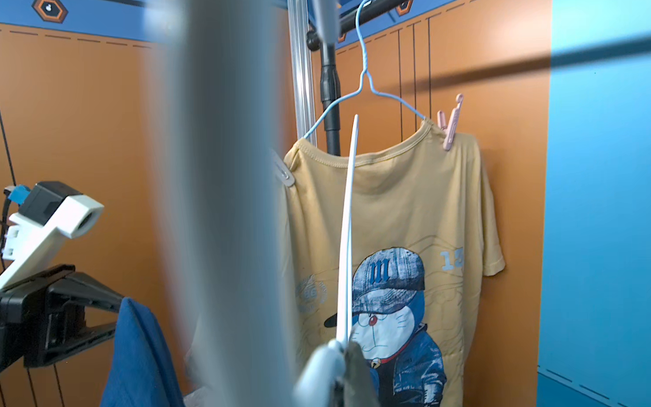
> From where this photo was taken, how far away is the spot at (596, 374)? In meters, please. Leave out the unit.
0.442
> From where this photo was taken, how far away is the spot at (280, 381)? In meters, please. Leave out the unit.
0.056
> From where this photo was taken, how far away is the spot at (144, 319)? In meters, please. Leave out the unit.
0.293
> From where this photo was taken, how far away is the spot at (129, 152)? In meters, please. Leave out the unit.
0.647
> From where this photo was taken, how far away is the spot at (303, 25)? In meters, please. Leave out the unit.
0.830
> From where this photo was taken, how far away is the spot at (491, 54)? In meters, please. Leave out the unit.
0.475
